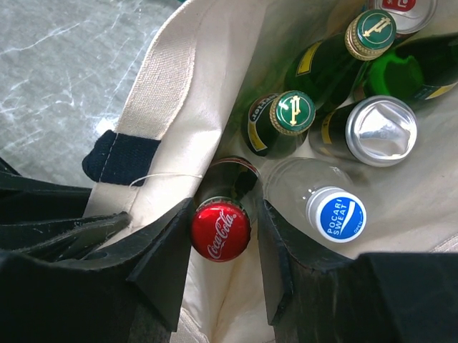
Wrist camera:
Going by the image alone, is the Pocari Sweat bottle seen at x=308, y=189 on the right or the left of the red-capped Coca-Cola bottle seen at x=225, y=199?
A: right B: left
A

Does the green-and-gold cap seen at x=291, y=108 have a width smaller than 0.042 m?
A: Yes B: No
A

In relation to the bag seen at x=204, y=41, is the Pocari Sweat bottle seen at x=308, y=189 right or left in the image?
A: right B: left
A

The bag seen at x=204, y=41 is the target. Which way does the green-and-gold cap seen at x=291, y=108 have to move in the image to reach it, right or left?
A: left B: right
A

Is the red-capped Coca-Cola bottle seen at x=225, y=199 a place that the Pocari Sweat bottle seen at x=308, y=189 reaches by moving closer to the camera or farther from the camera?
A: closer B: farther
A

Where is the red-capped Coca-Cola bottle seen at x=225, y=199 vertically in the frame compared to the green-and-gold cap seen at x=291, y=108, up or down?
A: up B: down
B

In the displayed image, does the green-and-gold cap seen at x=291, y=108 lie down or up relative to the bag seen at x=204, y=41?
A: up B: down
B

